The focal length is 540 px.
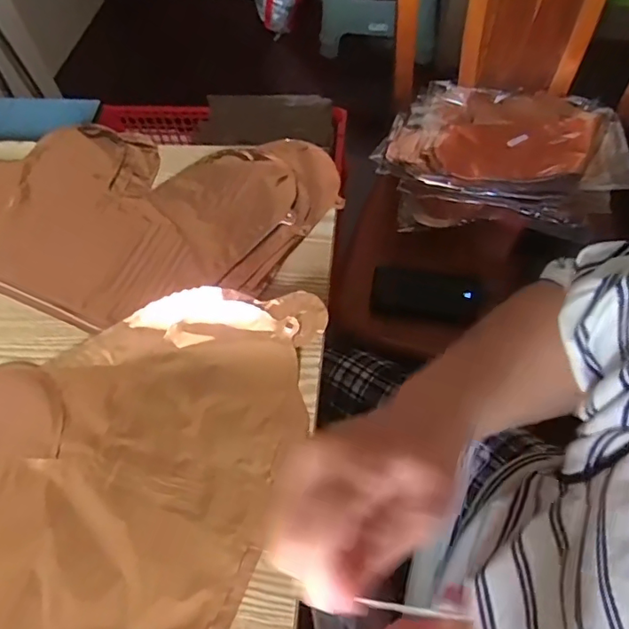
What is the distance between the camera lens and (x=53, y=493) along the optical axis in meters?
0.382

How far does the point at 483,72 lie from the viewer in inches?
40.65

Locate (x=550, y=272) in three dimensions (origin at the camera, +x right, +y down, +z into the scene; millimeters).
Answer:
(173, -31, 398)

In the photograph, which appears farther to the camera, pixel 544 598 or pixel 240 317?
pixel 240 317

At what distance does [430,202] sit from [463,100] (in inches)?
9.25

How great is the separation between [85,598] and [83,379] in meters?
0.152

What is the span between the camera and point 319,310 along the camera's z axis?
0.424 m

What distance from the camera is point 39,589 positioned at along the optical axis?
354 mm

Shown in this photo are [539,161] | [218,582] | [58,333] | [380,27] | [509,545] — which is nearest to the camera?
[218,582]

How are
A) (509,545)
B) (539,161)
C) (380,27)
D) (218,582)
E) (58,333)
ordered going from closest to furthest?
(218,582) → (509,545) → (58,333) → (539,161) → (380,27)

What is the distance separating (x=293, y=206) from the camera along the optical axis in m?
0.494

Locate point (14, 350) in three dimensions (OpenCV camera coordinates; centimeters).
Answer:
(-24.3, 2.9, 44.3)

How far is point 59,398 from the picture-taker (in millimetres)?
418

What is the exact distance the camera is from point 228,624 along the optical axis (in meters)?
0.336

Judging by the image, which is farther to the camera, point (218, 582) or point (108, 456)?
point (108, 456)

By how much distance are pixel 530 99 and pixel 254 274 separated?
67.1 centimetres

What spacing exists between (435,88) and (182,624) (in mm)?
893

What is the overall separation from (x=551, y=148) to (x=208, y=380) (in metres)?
0.686

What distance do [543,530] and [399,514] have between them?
190mm

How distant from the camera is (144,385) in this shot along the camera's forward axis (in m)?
0.418

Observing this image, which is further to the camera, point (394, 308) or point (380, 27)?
point (380, 27)

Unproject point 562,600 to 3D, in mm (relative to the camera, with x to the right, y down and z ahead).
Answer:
(151, 174, 340)

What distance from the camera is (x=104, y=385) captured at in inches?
16.57
